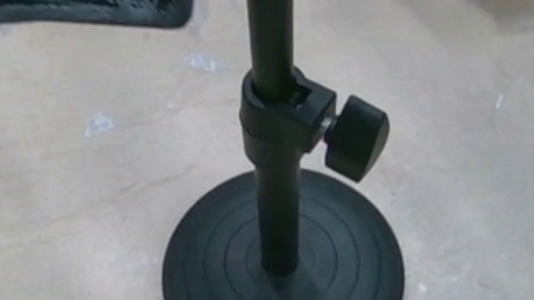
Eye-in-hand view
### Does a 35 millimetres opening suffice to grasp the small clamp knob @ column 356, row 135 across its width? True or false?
true

